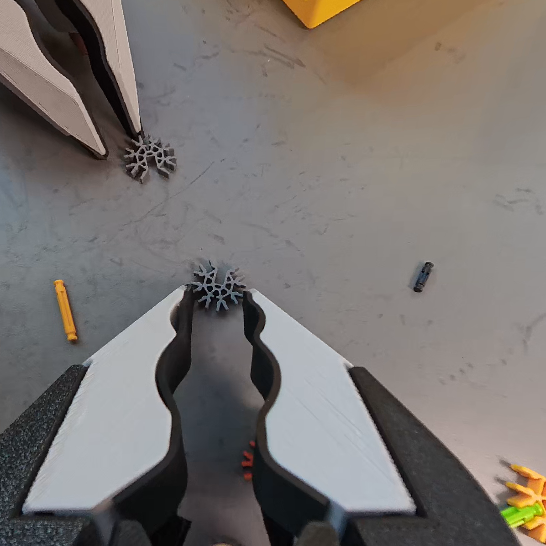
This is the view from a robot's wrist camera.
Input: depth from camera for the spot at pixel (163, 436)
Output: I'd estimate 6.9 cm.
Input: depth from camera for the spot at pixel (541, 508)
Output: I'd estimate 14.7 cm.
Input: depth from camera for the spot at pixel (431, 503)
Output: I'd estimate 6.3 cm.
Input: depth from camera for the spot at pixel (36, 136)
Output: I'd estimate 16.3 cm.
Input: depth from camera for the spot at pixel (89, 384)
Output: I'd estimate 8.1 cm.
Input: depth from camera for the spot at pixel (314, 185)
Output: I'd estimate 18.4 cm.
